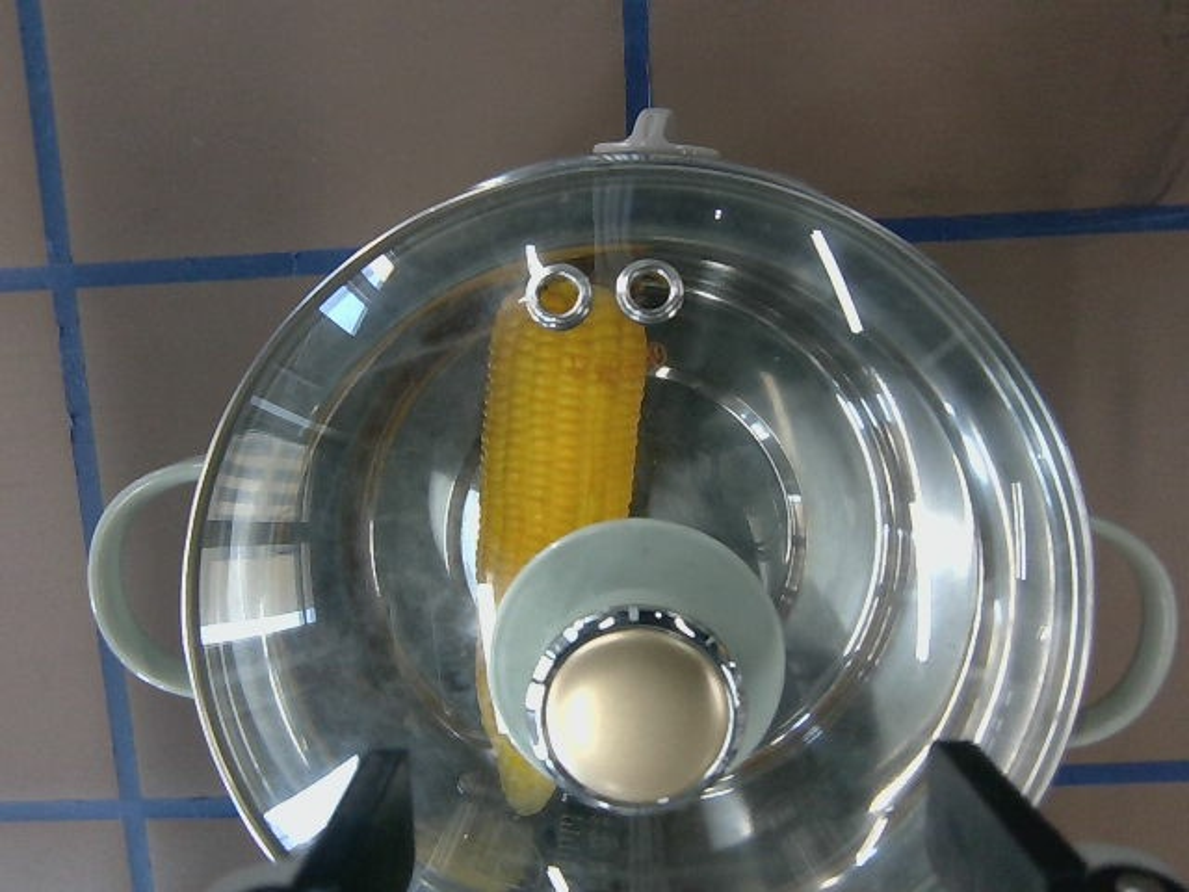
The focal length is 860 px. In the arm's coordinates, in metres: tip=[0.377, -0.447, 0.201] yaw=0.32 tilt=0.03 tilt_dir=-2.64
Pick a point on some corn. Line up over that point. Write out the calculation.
Corn: pixel (563, 389)
Where the gripper would land: (662, 740)
Offset right in the image ≈ -0.026 m
Offset up in the image ≈ 0.067 m
Image right, in the arm's axes = (cos(yaw), sin(yaw)) = (cos(0.32), sin(0.32)) = (0.949, 0.315)
Image up, in the arm's axes = (-sin(yaw), cos(yaw)) = (-0.315, 0.949)
Move = offset right × image right + offset up × image up = -0.026 × (0.949, 0.315) + 0.067 × (-0.315, 0.949) = (-0.046, 0.055) m
Goal = tip + move = (0.377, -0.447) + (-0.046, 0.055) = (0.331, -0.392) m
Length of the move = √((-0.046)² + 0.055²) = 0.072 m
Lined up to begin with (within 0.02 m)? 0.072 ≥ 0.02, so no
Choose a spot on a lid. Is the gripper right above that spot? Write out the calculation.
Lid: pixel (695, 344)
Where the gripper would land: (662, 740)
Offset right in the image ≈ 0.017 m
Offset up in the image ≈ 0.080 m
Image right, in the arm's axes = (cos(yaw), sin(yaw)) = (cos(0.32), sin(0.32)) = (0.949, 0.315)
Image up, in the arm's axes = (-sin(yaw), cos(yaw)) = (-0.315, 0.949)
Move = offset right × image right + offset up × image up = 0.017 × (0.949, 0.315) + 0.080 × (-0.315, 0.949) = (-0.009, 0.081) m
Goal = tip + move = (0.377, -0.447) + (-0.009, 0.081) = (0.368, -0.366) m
Length of the move = √((-0.009)² + 0.081²) = 0.081 m
Lined up (within 0.02 m)? 0.081 ≥ 0.02, so no
